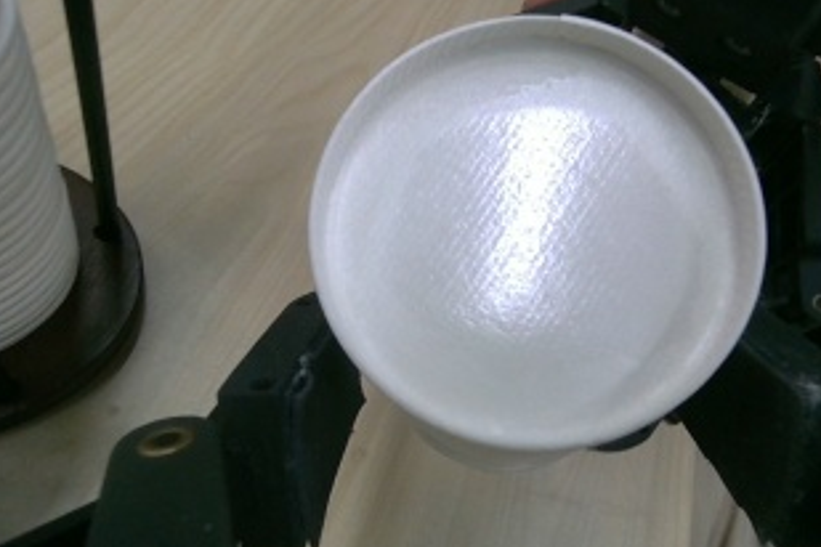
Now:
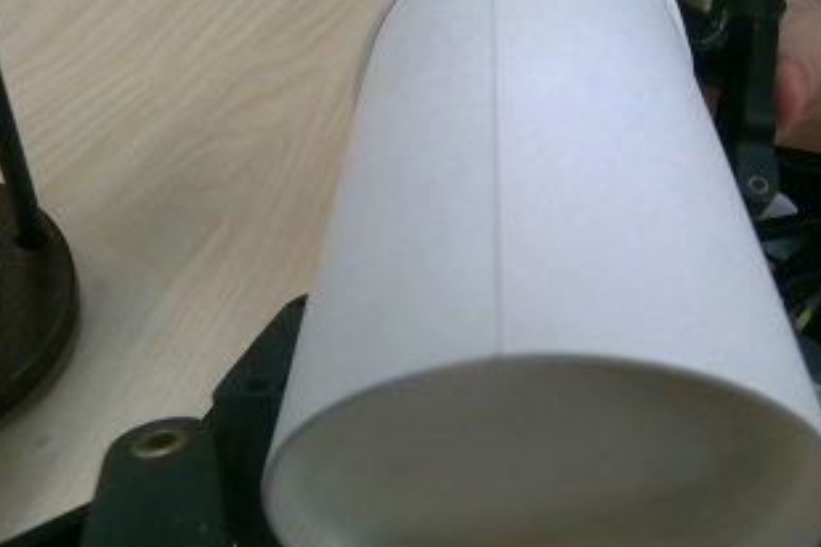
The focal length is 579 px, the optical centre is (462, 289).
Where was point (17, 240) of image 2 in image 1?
[96, 231]
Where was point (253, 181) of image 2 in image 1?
[297, 179]
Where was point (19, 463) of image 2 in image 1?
[96, 428]
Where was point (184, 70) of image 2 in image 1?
[238, 60]
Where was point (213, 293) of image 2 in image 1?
[258, 286]
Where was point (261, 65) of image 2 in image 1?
[309, 58]
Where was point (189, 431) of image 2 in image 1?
on the gripper
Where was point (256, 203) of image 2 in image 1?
[298, 201]
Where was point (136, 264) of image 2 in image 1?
[192, 254]
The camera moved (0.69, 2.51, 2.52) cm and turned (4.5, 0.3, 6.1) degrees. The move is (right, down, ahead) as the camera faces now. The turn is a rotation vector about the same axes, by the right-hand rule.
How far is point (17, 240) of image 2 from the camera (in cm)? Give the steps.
Same point in image 1: (96, 231)
Lens distortion: small
With the camera's turn undone = (96, 231) rotated by (-4.5, -0.3, -6.1) degrees = (91, 316)
Shift in y = 316 − 240 = 76 px
Pixels from centre = 316 − 289 = 27 px
Depth = (focal length × move down − pixels from centre × move ahead) ÷ shift = (579 × 2.51 − 27 × 2.52) ÷ 76 = (1453.29 − 68.04) ÷ 76 = 1385.25 ÷ 76 = 18.2 cm
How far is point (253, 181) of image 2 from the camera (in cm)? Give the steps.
Same point in image 1: (297, 179)
Lens distortion: small
With the camera's turn undone = (297, 179) rotated by (-4.5, -0.3, -6.1) degrees = (287, 243)
Shift in y = 243 − 181 = 62 px
Pixels from centre = 243 − 289 = -46 px
Depth = (focal length × move down − pixels from centre × move ahead) ÷ shift = (579 × 2.51 − (-46) × 2.52) ÷ 62 = (1453.29 − (-115.92)) ÷ 62 = 1569.21 ÷ 62 = 25.3 cm
